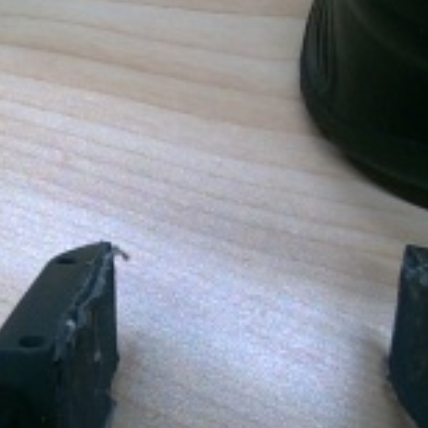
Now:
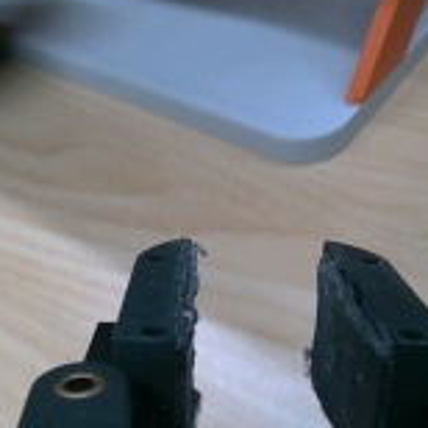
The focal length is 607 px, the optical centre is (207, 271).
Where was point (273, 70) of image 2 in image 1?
out of view
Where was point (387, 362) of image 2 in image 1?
on the gripper
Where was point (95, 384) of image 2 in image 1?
on the gripper
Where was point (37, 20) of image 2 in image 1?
out of view
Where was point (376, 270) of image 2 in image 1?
on the gripper
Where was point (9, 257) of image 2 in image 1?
out of view
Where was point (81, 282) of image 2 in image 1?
out of view
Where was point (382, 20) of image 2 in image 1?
out of view
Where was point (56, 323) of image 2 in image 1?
out of view
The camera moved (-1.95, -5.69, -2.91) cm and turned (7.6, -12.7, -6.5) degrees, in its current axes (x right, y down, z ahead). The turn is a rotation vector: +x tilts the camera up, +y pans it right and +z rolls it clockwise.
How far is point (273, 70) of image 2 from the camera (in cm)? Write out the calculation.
Match in image 1: out of view, so can't triangulate
Estimated depth ≈ 25.8 cm
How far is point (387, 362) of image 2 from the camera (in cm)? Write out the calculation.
Match in image 1: it moves with the camera, so can't triangulate
Estimated depth ≈ 7.2 cm
